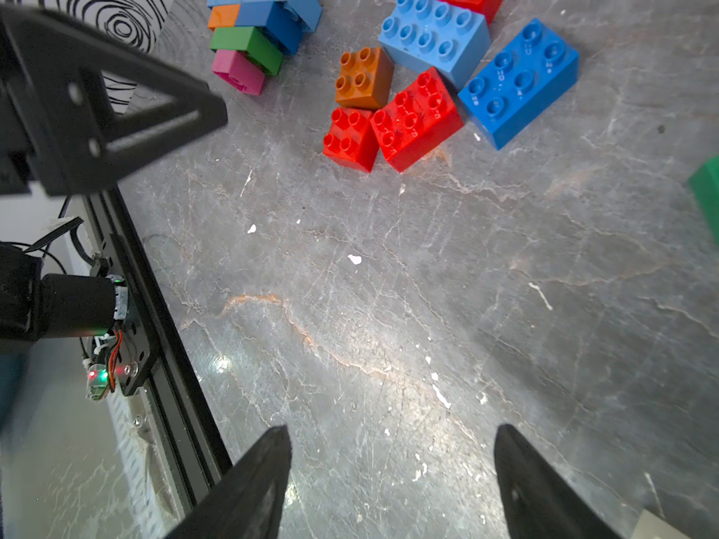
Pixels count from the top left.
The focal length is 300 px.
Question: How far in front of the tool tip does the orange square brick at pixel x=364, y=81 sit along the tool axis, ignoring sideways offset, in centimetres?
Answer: Still 16.0 centimetres.

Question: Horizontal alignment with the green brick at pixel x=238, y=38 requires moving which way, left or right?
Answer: My answer: left.

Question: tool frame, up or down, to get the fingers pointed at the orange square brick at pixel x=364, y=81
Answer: The gripper should go up.

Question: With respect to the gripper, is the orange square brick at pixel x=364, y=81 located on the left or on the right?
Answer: Should be left.

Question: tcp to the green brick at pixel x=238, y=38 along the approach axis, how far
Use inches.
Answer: The green brick at pixel x=238, y=38 is 9.8 inches ahead.

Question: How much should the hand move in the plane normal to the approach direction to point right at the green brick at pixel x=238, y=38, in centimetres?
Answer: Move 13.3 centimetres left and 13.7 centimetres up.

